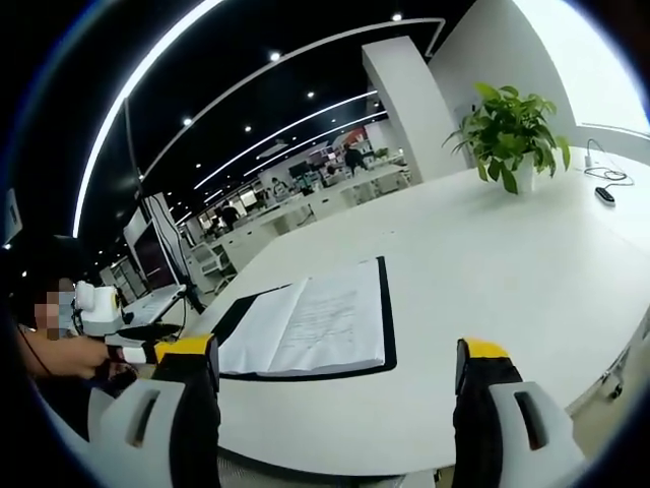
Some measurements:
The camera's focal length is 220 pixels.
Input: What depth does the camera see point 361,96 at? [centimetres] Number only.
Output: 433.0
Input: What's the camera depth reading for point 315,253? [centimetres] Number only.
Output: 75.4
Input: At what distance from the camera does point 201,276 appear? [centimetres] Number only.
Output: 305.1
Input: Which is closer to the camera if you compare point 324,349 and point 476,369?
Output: point 476,369
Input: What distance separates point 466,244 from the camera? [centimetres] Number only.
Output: 40.0
